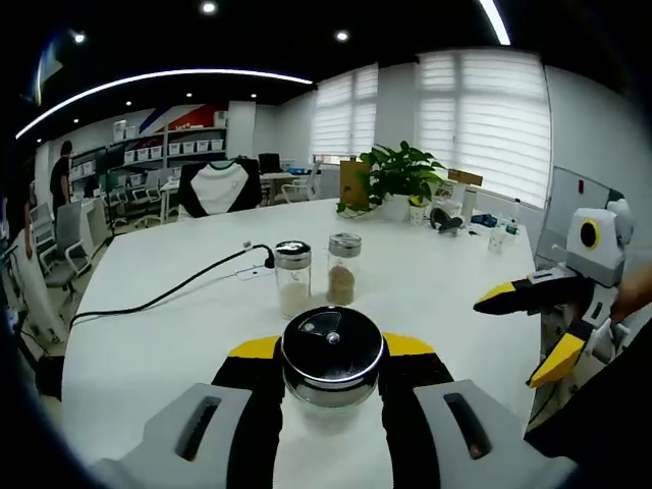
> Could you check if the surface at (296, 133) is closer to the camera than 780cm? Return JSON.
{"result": true}
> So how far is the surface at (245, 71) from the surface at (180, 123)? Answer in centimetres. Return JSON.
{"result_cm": 218.2}
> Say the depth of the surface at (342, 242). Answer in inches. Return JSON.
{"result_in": 13.5}
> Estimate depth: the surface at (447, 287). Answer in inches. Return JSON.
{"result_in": 17.6}
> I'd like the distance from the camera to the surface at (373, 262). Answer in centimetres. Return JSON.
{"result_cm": 55.4}
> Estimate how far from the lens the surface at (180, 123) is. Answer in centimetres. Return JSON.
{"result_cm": 340.3}
